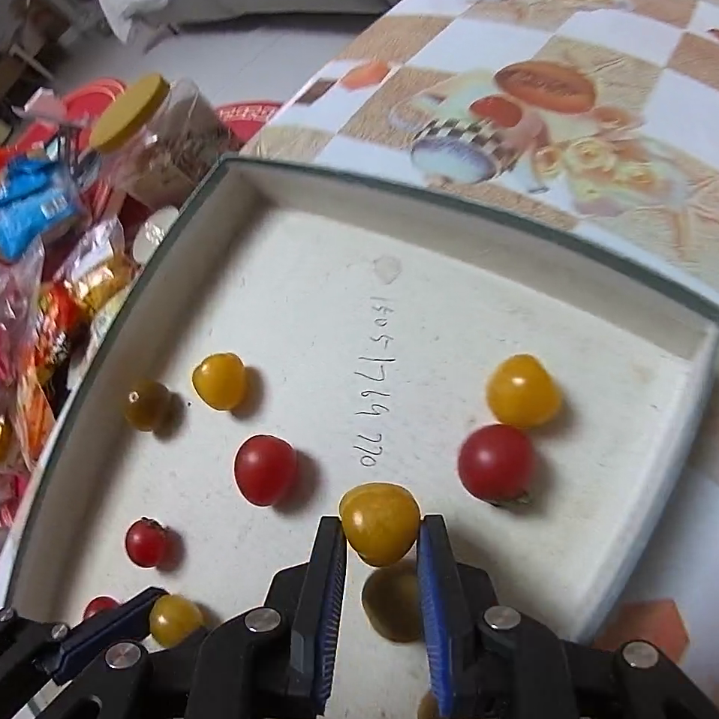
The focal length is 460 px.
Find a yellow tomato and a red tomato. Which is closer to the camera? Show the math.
Yellow tomato: at (379, 514), depth ≈ 11.5 cm
Red tomato: at (266, 464), depth ≈ 14.8 cm
Compare the depths: 11.5 < 14.8
Closer: yellow tomato
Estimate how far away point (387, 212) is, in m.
0.16
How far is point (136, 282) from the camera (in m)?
0.18
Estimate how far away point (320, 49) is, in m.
1.11
